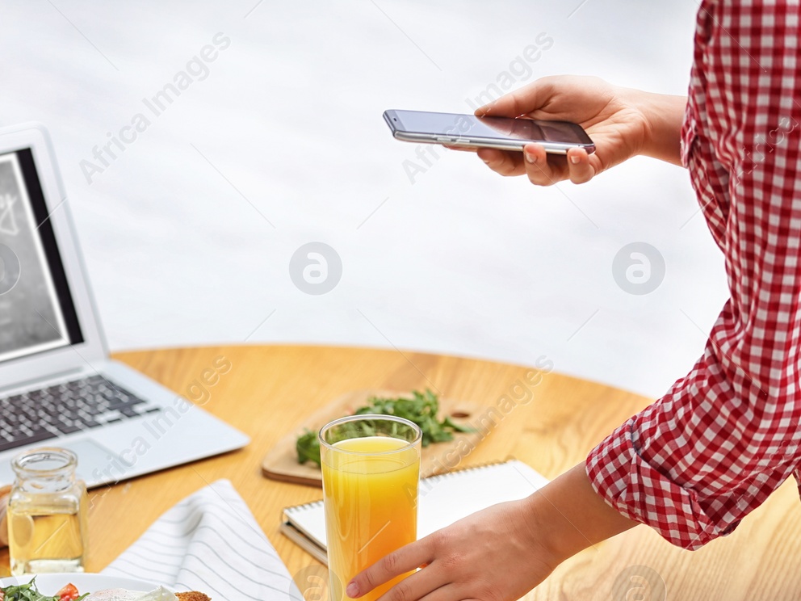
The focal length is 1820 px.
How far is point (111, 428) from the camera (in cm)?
139.0
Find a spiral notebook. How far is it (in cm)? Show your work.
Pixel: (430, 504)
Opposite edges: (283, 532), (542, 476)
Size in pixels = √((542 − 283)² + (532 − 476)²) = 265 px
Actual size ≈ 18.3 cm
Depth = focal length × actual size ÷ size in pixels = 1820 × 18.3 ÷ 265 = 125.7 cm
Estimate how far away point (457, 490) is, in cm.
126.8
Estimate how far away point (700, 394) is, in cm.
102.0
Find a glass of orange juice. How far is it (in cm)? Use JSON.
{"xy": [367, 506], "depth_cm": 111.2}
